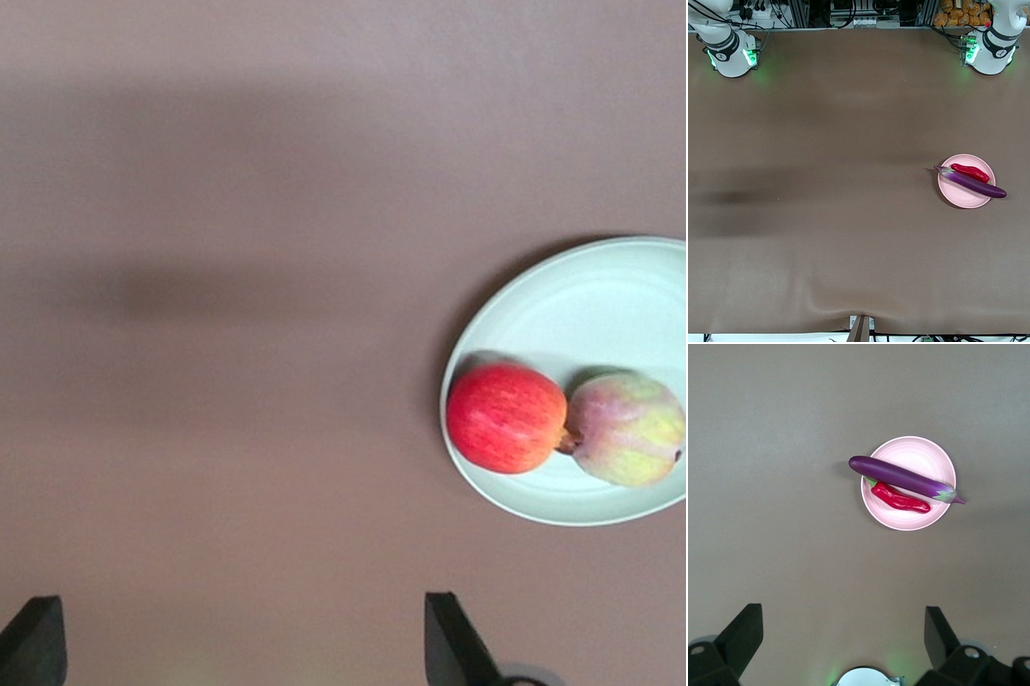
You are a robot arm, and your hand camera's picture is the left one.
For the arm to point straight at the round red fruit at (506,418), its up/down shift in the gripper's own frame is one centimetre up.
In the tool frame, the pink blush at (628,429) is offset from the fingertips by twenty-three centimetres to the right, zero centimetres up and twenty-three centimetres forward.
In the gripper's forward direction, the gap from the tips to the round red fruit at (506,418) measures twenty-three centimetres.
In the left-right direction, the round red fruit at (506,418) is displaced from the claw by sixteen centimetres to the right.
